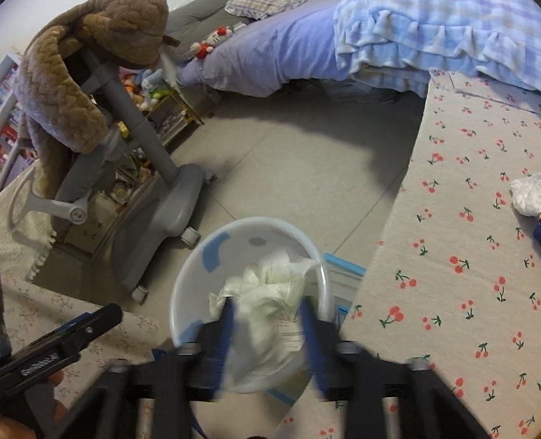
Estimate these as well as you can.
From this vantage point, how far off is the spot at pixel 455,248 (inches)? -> 5.6in
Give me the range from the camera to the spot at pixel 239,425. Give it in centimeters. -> 39.0cm
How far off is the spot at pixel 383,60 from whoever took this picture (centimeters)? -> 31.5cm
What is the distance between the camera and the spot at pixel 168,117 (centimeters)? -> 140.8cm
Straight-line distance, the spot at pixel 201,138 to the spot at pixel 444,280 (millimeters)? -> 1424mm
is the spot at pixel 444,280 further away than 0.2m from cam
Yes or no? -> no
